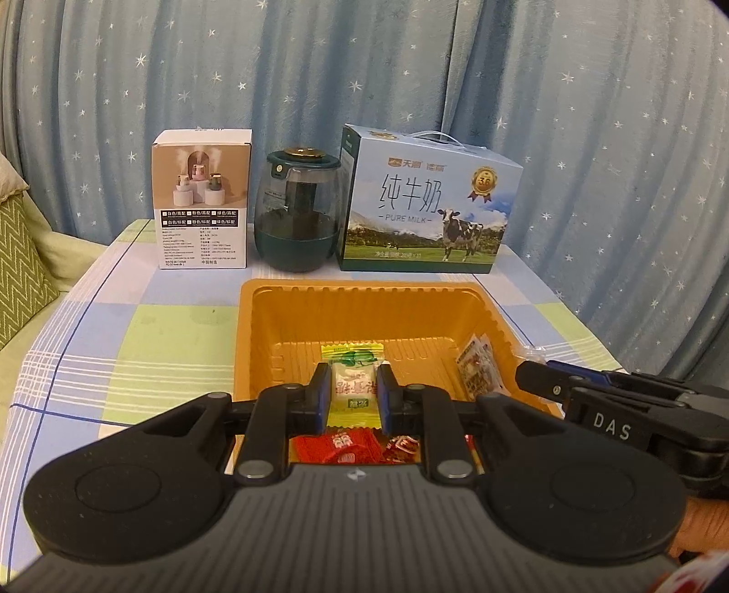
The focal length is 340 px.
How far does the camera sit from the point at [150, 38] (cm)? 54.1 cm
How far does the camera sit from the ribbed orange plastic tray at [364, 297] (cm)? 35.7 cm
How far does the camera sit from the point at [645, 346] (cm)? 82.3 cm
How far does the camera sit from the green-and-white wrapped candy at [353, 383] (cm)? 14.7 cm
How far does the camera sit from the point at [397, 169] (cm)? 44.5 cm
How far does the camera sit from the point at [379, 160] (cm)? 43.3 cm
